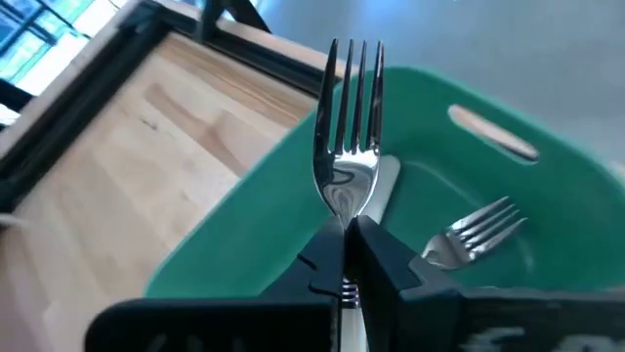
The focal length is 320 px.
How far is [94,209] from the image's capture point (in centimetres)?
33.7

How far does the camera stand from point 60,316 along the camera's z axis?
0.294 m

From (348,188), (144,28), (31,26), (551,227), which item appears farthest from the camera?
(31,26)

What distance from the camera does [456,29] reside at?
47.08 inches

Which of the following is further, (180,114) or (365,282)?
(180,114)

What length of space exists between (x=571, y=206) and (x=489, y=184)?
51 millimetres

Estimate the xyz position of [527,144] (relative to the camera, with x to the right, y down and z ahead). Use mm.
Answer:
(95, -15, 142)

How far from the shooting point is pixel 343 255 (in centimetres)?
7.6

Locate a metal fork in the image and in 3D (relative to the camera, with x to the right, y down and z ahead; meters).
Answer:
(352, 180), at (0.012, 0.001, 0.109)

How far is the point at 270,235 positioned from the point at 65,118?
375mm

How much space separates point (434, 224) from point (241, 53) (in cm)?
26.5

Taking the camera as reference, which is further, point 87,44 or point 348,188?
point 87,44

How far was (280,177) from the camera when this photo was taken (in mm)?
184

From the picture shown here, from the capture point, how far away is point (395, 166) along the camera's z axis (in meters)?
0.216

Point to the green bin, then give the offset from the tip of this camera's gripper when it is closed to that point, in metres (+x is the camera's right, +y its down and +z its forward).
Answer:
(440, 147), offset (0.067, -0.037, 0.090)

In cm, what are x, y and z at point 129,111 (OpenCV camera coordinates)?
(-23.2, -8.0, 38.7)

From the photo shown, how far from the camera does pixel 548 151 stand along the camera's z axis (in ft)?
0.444

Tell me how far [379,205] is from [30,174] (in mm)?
444

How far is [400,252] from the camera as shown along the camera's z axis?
0.249 feet
